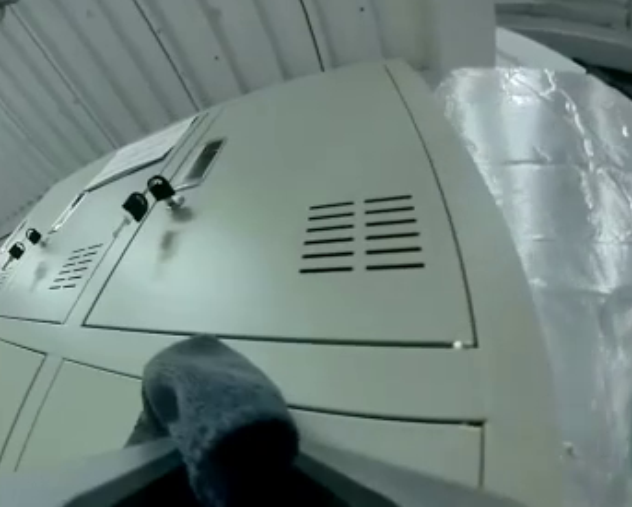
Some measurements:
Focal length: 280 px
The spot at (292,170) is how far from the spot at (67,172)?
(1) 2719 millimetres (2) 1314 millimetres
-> (1)
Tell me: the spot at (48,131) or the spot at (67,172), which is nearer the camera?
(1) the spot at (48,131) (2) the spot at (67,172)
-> (1)
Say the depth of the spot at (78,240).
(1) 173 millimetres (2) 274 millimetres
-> (2)
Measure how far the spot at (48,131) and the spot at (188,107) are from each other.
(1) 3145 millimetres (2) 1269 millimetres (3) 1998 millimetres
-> (2)
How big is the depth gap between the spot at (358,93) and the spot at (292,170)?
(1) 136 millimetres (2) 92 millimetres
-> (2)
